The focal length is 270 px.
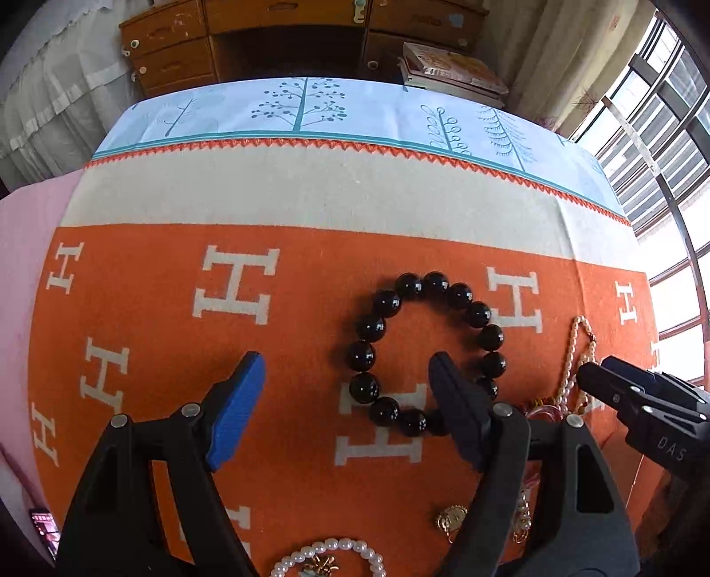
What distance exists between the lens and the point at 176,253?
0.15 metres

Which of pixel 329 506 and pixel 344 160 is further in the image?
pixel 344 160

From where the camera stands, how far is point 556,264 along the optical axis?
168 millimetres

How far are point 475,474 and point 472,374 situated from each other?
62 millimetres

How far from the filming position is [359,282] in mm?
150

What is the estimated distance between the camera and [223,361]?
5.02 inches

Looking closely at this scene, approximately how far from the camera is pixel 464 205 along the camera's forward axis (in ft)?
0.58

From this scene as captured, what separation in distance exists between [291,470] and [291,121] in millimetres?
242

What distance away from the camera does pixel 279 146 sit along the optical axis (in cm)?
18.3

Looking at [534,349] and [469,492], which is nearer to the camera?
[469,492]

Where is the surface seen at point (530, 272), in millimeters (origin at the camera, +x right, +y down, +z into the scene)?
(131, -4, 163)

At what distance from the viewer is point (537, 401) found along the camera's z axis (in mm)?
124

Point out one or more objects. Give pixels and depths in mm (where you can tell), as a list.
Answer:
- wooden desk (284, 26)
- orange H-pattern blanket (289, 284): 146 mm
- black bead bracelet (425, 350)
- small gold charm (451, 517)
- round pearl bracelet (328, 554)

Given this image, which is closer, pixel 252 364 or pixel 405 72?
pixel 252 364

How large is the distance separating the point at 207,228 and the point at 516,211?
225 mm

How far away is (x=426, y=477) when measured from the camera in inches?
4.46

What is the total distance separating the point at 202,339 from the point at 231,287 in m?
0.03

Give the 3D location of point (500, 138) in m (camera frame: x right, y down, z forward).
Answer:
(0.155, -0.142, 0.218)
